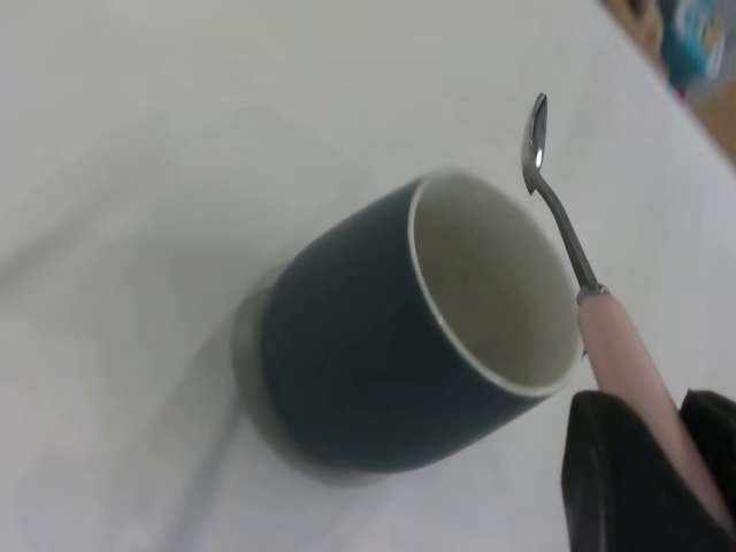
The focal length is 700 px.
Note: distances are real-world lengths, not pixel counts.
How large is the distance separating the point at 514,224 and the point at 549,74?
0.329 metres

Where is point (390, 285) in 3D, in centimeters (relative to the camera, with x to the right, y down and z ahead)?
(0.4, 0.0, 20.6)

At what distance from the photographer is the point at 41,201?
0.764 ft

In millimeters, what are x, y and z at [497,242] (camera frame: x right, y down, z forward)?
(44, -15, 254)

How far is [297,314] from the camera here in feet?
0.775

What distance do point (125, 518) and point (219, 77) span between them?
0.190 m

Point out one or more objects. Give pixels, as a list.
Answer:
- spoon (570,236)

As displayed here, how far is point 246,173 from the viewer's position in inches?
11.64

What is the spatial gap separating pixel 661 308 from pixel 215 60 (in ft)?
1.115

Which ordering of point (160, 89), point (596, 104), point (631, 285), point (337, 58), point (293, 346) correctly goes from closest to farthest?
1. point (293, 346)
2. point (160, 89)
3. point (337, 58)
4. point (631, 285)
5. point (596, 104)

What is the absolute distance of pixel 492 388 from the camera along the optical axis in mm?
204

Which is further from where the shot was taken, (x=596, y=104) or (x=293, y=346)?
(x=596, y=104)

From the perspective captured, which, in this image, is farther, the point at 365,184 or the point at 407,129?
the point at 407,129

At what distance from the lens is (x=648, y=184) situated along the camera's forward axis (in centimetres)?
57.0

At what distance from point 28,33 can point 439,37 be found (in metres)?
0.264

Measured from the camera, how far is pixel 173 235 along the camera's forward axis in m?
0.259

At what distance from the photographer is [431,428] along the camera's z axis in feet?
0.738

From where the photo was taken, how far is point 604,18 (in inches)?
26.61
